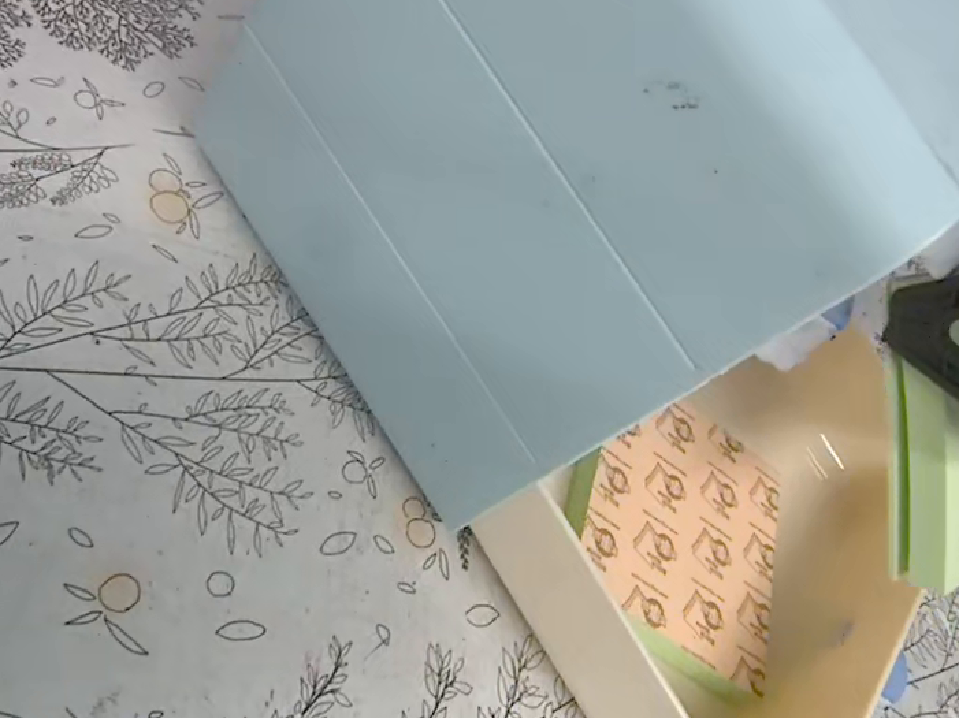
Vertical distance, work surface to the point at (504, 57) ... 0.116 meters
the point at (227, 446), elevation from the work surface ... 0.000 meters
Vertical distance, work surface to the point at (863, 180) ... 0.159 meters
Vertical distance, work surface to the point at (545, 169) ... 0.108 meters
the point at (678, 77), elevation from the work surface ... 0.144 meters
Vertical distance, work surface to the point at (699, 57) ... 0.149 meters
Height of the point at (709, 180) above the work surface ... 0.138 meters
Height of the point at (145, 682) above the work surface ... 0.000 meters
